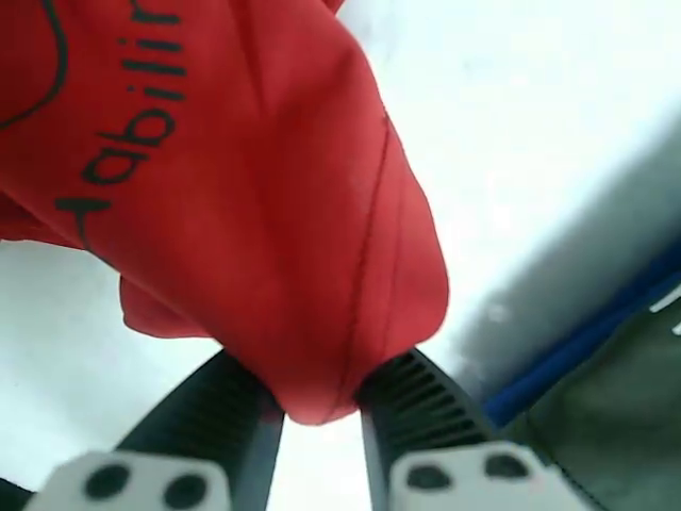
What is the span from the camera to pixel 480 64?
145 mm

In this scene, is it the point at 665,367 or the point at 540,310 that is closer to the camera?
the point at 665,367

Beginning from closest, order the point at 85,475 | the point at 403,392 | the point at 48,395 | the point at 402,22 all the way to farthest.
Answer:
the point at 85,475 < the point at 403,392 < the point at 402,22 < the point at 48,395

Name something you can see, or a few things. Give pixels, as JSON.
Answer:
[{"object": "red shirt", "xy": [245, 192]}]

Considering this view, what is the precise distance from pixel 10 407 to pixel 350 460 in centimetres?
16.5

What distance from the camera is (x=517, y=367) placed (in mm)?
202

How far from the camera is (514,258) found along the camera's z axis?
0.579 ft

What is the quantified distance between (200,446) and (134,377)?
5.93 inches

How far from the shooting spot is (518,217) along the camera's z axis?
0.17 m

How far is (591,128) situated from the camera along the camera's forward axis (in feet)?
0.50

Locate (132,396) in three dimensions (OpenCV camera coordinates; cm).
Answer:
(-10.0, 6.5, 22.1)

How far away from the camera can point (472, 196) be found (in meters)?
0.17

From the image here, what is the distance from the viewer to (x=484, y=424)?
0.294 feet

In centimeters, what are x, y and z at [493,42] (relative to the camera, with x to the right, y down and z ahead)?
(4.2, -6.3, 14.2)

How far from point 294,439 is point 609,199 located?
171 mm

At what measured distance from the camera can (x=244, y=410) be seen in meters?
0.10

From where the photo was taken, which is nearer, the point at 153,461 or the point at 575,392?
the point at 153,461

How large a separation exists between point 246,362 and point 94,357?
136 millimetres
